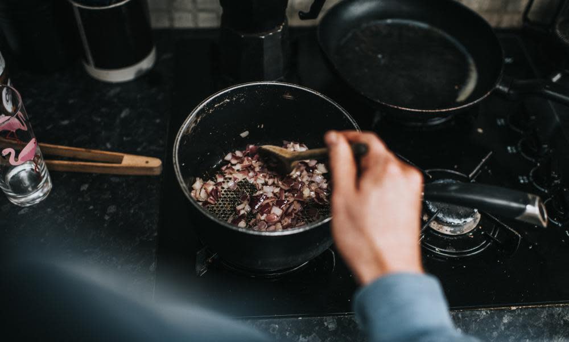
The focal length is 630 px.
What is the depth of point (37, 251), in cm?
67.0
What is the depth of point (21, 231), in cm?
68.2
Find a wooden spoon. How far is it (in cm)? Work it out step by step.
Position in the image: (295, 157)
Edges: (263, 158), (366, 150)
Apparent size = √((366 − 263)² + (158 − 150)²) = 103 px
Real size ≈ 10.7 cm
Distance from the camera = focal length × real size / apparent size = 630 × 10.7 / 103 = 65.4 cm
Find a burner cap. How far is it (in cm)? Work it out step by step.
Position in the image: (452, 216)
Edges: (425, 200), (474, 228)
Apparent size = √((474 − 425)² + (228 − 200)²) = 56 px
Real size ≈ 6.2 cm
Distance from the camera = focal length × real size / apparent size = 630 × 6.2 / 56 = 69.8 cm
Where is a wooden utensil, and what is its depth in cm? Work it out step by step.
Position in the image: (103, 161)
Edges: (41, 151), (161, 168)
Apparent size = √((161 − 41)² + (168 − 151)²) = 121 px
Real size ≈ 14.0 cm
Distance from the camera = focal length × real size / apparent size = 630 × 14.0 / 121 = 72.9 cm
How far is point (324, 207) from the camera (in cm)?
68.9
